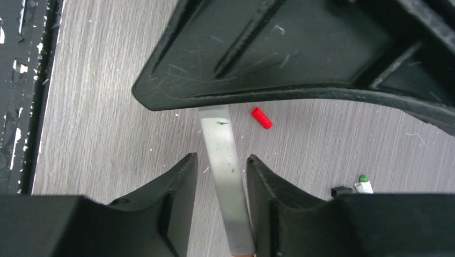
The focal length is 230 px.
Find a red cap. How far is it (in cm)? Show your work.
Position in the image: (258, 114)
Edge pixels: (253, 109), (270, 127)
Apparent size = √((270 − 253)² + (127 − 109)²) = 25 px
Actual size ≈ 3.2 cm
Distance from the camera = focal length × actual size / apparent size = 230 × 3.2 / 25 = 29.4 cm
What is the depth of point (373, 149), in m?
0.373
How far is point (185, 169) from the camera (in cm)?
11.2
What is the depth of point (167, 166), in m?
0.271
